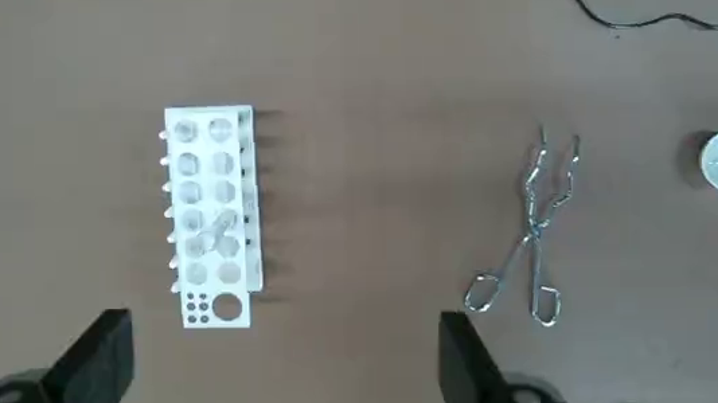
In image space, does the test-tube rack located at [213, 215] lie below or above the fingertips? Above
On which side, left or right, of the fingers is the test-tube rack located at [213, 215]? Left
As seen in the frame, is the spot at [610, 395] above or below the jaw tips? Below
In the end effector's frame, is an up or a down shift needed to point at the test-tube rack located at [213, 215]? Down
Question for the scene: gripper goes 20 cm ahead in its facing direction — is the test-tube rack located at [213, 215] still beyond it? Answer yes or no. Yes
